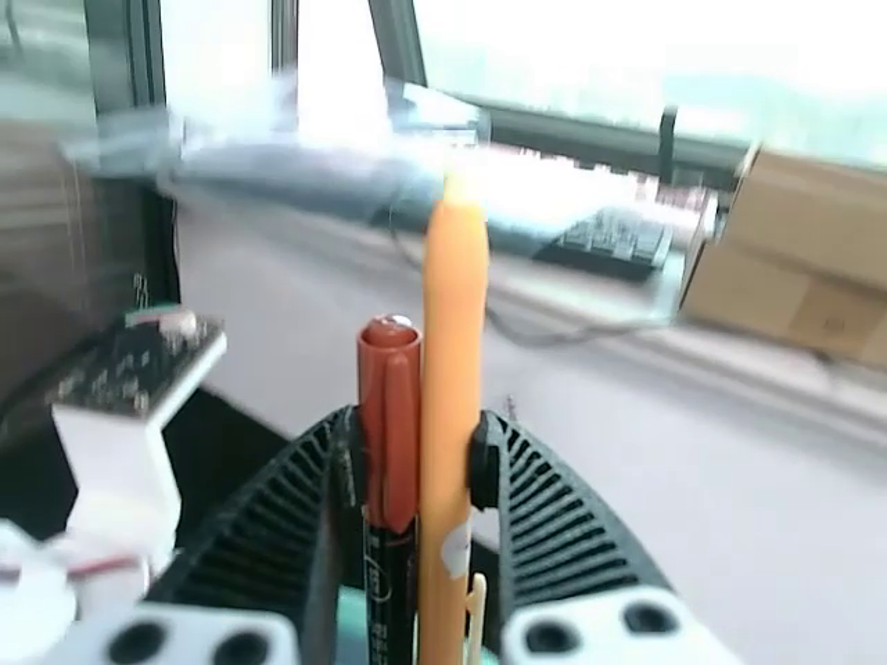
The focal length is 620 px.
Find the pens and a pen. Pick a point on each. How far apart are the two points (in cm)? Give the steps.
Pens: at (452, 347), depth ≈ 12.2 cm
Pen: at (388, 402), depth ≈ 12.9 cm
Offset across the image ≈ 1.8 cm
Depth offset = 12.9 − 12.2 = 0.7 cm
Distance = √(offset across the image² + depth offset²) = √(1.8² + 0.7²) = 1.9 cm
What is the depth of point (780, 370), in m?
0.38
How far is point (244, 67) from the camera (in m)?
0.71
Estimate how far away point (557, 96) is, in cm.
82.4
